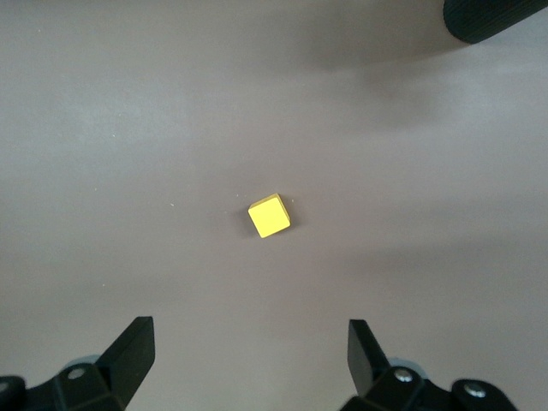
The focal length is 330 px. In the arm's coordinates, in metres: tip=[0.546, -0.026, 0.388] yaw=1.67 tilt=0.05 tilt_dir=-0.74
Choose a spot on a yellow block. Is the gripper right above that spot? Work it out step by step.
Yellow block: pixel (269, 214)
Where the gripper would land: (274, 213)
Gap right in the image ≈ -0.007 m
Gap up in the image ≈ -0.001 m
Image right, in the arm's axes = (cos(yaw), sin(yaw)) = (cos(1.67), sin(1.67)) = (-0.099, 0.995)
Image up, in the arm's axes = (-sin(yaw), cos(yaw)) = (-0.995, -0.099)
Move = gap right × image right + gap up × image up = -0.007 × (-0.099, 0.995) + (-0.001) × (-0.995, -0.099) = (0.002, -0.007) m
Target = tip + move = (0.546, -0.026) + (0.002, -0.007) = (0.548, -0.033) m
Distance to move = √(0.002² + (-0.007)²) = 0.007 m
Lined up (within 0.02 m)? 0.007 < 0.02, so yes
